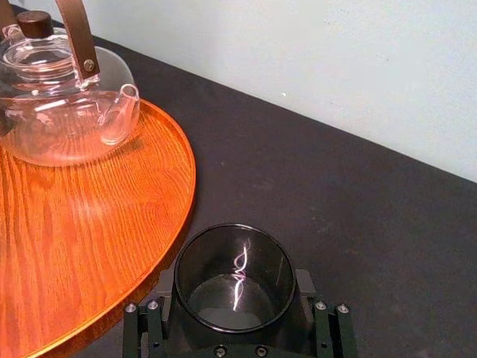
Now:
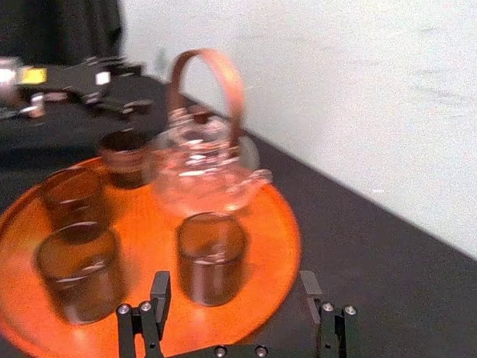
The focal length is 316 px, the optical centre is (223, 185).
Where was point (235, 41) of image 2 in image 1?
out of view
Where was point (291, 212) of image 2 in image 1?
[191, 135]
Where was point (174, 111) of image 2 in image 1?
[5, 29]
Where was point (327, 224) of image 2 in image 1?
[232, 141]
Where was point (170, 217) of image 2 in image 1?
[35, 170]
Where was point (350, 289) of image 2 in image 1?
[260, 207]
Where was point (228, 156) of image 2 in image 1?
[83, 76]
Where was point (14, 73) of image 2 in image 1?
out of view
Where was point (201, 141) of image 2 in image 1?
[46, 62]
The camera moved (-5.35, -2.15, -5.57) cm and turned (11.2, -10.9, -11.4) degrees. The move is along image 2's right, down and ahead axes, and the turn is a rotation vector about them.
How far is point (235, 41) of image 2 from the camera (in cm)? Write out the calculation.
Same point in image 1: out of view, so can't triangulate
Depth by eye ≈ 58.6 cm
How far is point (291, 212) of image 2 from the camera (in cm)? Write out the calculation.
Same point in image 1: (191, 135)
Lens distortion: small
With the camera's turn undone = (191, 135) rotated by (-11.2, 10.9, 11.4) degrees = (255, 198)
Shift in x = 255 - 291 = -36 px
Pixels from centre = 255 - 223 = 32 px
Depth = (focal length * move right - pixels from centre * move ahead) / shift = (316 * (-5.35) - 32 * (-5.57)) / (-36) = (-1690.6 - (-178.24)) / (-36) = -1512.36 / (-36) = 42.0 cm
